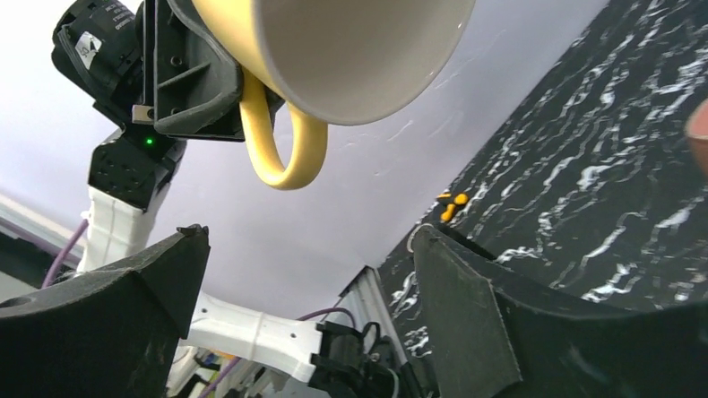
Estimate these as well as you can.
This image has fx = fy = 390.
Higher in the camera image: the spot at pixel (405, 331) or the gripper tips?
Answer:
the gripper tips
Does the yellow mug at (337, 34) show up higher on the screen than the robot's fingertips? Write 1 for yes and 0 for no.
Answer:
1
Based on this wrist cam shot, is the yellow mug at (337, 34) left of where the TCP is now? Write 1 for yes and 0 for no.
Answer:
0
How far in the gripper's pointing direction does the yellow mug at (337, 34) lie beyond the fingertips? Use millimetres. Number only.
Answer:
42
